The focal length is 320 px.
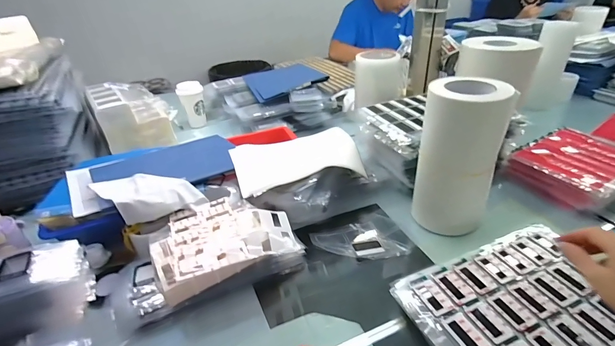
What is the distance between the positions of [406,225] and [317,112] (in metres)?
0.49

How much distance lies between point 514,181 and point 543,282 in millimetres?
333

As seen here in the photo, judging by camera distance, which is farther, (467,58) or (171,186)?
(467,58)

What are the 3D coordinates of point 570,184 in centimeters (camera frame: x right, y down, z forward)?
(53.6, 2.3, 64.7)

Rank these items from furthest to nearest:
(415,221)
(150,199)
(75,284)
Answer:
(415,221), (150,199), (75,284)

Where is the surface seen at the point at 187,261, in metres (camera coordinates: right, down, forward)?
(-0.186, 0.137, 0.491)

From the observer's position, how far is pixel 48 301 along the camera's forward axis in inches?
17.53

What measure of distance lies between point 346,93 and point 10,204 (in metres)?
1.00

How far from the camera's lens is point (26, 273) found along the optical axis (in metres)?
0.43

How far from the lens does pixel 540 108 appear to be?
3.676 feet

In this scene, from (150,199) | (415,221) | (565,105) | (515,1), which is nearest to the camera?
(150,199)

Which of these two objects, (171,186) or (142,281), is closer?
(142,281)

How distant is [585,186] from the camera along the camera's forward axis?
0.63 meters

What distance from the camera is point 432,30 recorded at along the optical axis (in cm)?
94.4

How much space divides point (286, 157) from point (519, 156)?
0.54 metres

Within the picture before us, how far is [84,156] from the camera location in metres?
0.88

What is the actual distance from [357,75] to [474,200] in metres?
0.48

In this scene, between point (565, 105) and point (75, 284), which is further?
point (565, 105)

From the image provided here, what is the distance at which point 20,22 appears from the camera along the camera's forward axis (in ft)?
3.07

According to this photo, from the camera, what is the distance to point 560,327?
41.6 centimetres

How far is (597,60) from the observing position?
3.838 ft

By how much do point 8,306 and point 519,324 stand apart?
2.200 feet

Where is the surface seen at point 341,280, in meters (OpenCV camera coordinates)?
(0.064, 0.200, 0.589)
